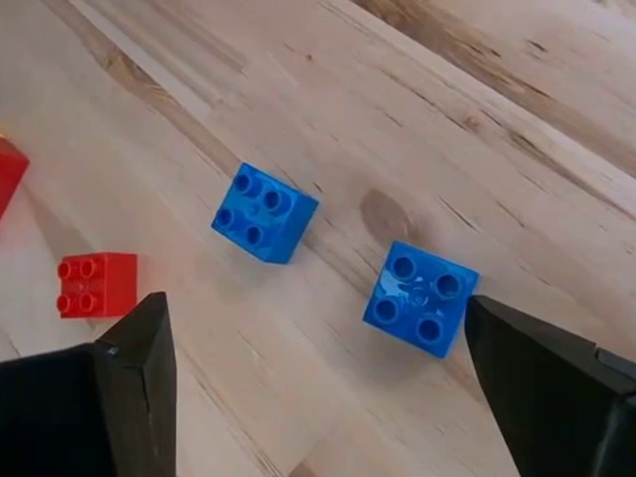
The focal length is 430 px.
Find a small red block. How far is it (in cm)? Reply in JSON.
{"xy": [97, 285], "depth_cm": 20.7}
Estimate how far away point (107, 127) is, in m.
0.244
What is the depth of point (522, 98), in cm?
16.2
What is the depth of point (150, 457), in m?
0.069
